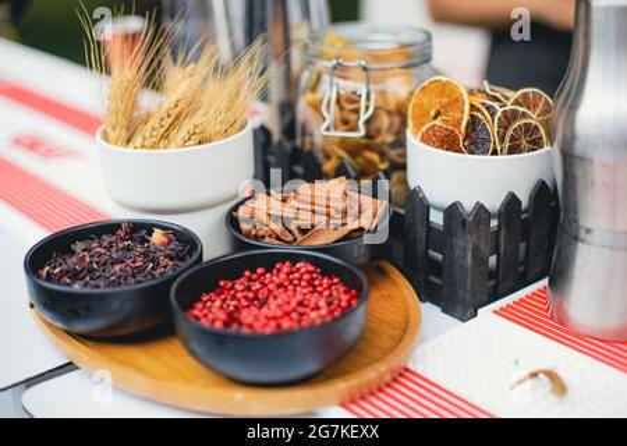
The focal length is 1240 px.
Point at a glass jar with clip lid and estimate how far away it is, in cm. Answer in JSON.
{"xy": [362, 98], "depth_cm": 103.6}
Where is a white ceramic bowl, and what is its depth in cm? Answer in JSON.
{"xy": [177, 173], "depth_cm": 95.1}
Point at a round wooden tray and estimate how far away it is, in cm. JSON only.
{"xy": [238, 399], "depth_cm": 81.5}
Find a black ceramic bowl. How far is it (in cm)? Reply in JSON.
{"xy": [273, 346], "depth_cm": 80.0}
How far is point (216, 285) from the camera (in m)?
0.890
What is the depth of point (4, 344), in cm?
92.1
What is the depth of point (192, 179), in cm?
95.8
